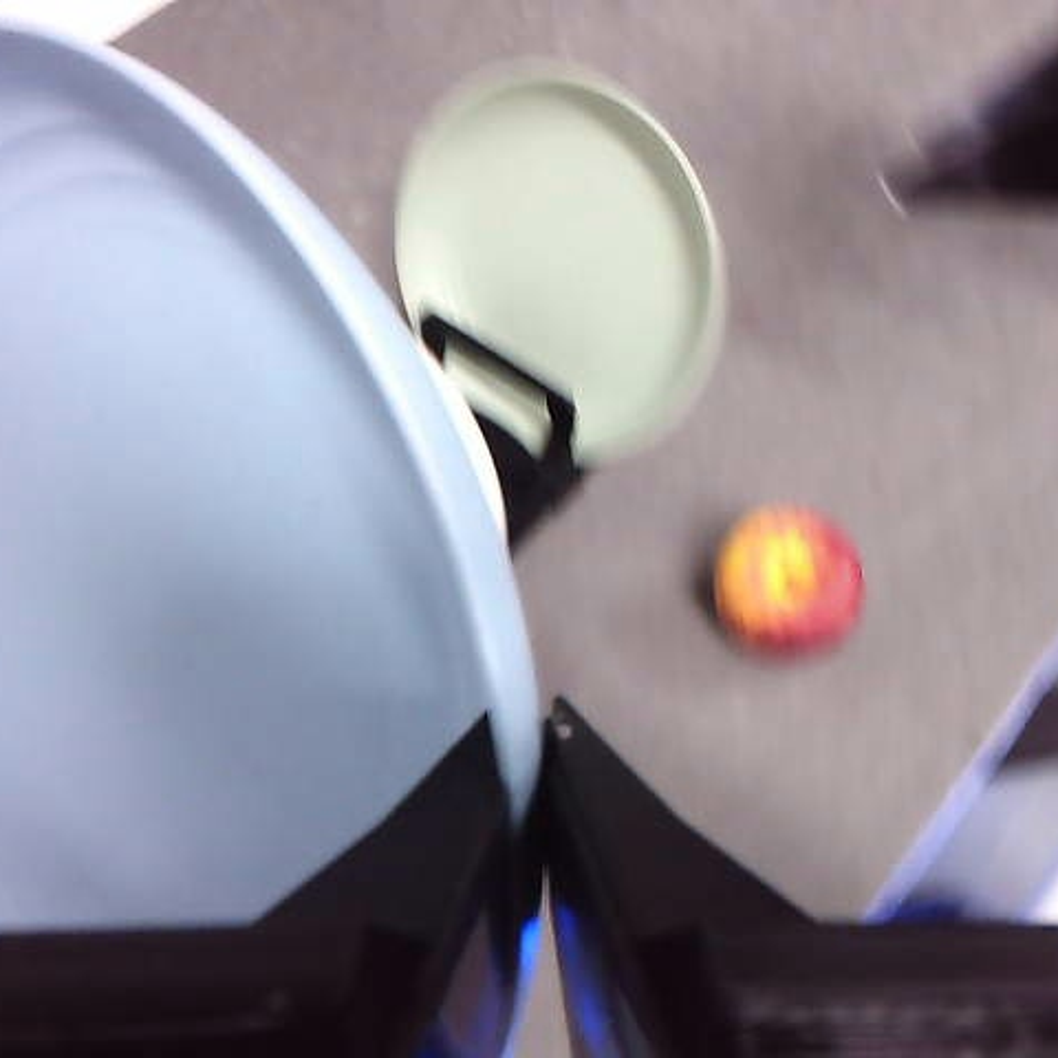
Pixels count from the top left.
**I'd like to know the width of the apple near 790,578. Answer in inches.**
2.8 in

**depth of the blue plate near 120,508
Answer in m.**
0.169 m

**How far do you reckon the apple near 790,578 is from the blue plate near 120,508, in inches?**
14.4 in

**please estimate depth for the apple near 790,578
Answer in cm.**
47.8 cm

